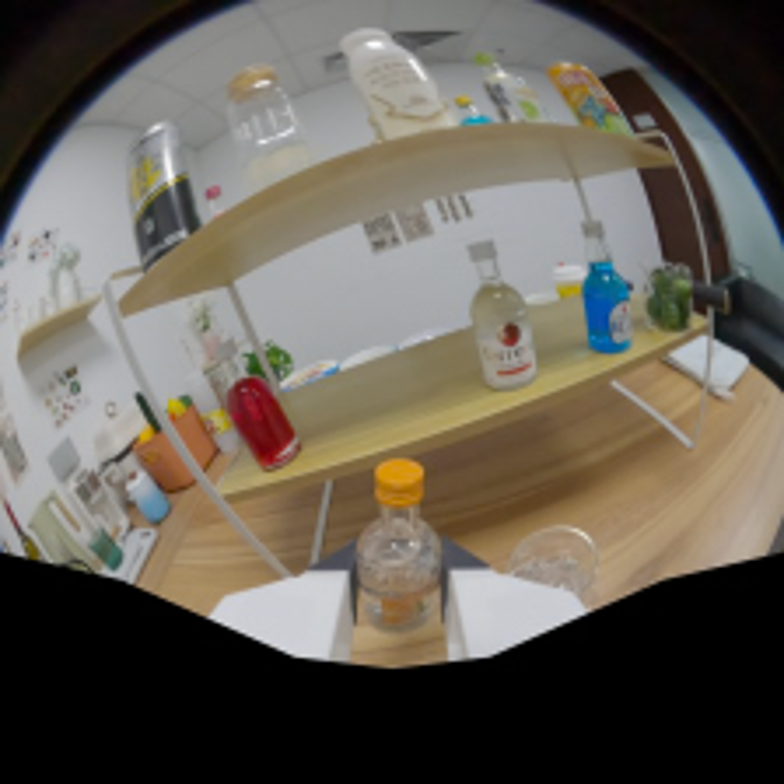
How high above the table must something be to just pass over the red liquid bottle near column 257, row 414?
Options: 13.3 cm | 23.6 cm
23.6 cm
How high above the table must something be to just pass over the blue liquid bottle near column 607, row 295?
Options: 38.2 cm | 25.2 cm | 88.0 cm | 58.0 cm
25.2 cm
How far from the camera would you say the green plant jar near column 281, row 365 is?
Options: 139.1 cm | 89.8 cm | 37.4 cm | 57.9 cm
139.1 cm
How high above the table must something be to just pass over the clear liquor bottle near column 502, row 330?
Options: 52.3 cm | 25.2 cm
25.2 cm
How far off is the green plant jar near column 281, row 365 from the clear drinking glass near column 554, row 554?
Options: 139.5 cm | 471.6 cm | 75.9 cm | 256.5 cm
139.5 cm
